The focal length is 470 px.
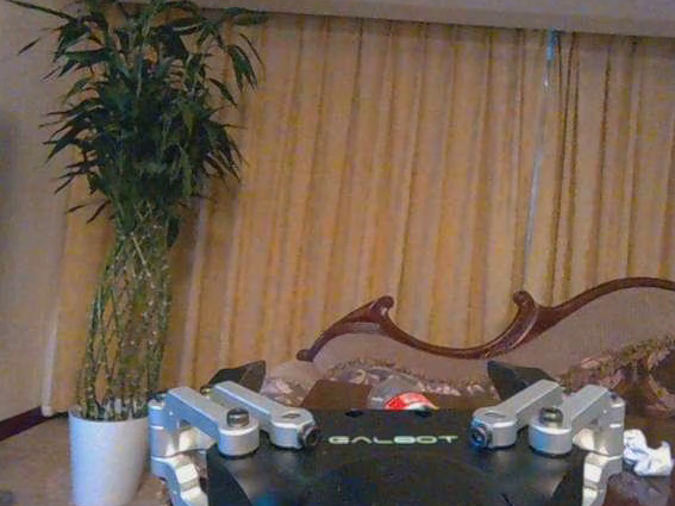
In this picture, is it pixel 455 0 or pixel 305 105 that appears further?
pixel 305 105

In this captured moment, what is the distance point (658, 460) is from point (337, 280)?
6.646ft

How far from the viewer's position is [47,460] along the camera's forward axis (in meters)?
2.11

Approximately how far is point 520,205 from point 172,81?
1.75 m

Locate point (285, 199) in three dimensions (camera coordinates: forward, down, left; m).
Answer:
(2.518, -0.285, 0.277)

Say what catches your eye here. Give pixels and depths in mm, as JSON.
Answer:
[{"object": "white scrap", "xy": [647, 454], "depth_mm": 482}, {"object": "potted plant", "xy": [132, 255], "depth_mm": 1862}]

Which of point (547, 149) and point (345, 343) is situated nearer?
point (345, 343)

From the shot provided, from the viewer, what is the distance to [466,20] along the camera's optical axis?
2373 mm

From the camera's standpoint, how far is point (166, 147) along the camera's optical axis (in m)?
1.83

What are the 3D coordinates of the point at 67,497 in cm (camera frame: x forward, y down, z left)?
(183.1, 95.2, 105.2)

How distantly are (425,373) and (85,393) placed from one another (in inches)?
50.83

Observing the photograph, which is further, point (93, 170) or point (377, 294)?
point (377, 294)

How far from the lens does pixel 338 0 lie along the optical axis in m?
2.29

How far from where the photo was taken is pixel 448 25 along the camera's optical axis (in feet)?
8.10

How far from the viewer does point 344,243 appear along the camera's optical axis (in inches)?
97.51

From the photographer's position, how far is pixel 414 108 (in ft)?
8.09

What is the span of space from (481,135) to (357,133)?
648mm

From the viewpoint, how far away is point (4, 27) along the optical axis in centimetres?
212.8
